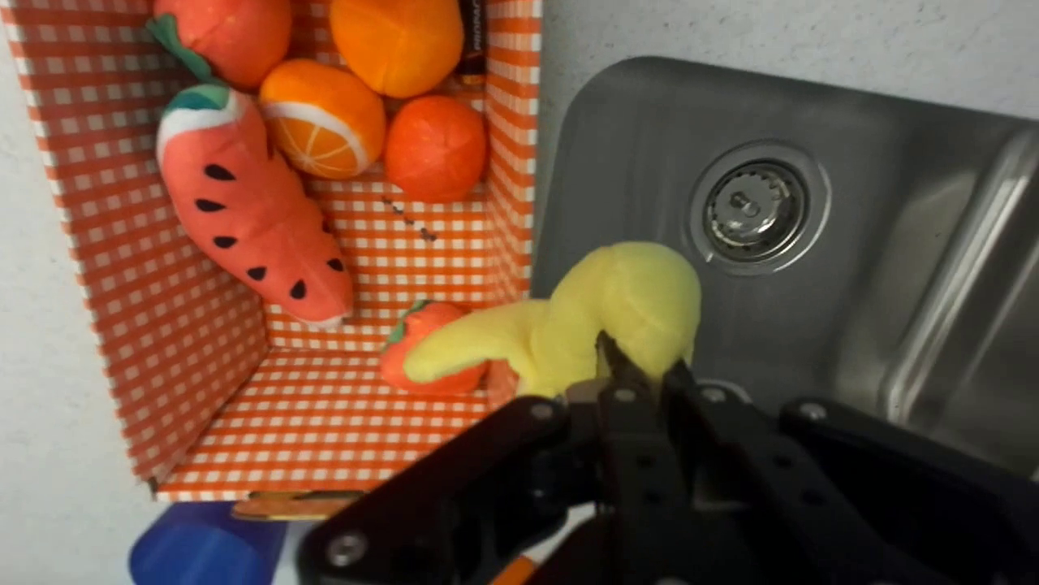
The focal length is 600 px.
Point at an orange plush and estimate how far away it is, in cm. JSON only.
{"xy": [398, 37], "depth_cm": 24.5}
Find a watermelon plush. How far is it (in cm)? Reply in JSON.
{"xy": [254, 222], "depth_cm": 26.8}
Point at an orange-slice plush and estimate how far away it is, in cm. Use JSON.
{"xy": [322, 108], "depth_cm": 25.5}
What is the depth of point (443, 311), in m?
0.327
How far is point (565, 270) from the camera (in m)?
0.344
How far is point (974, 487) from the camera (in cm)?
9.7
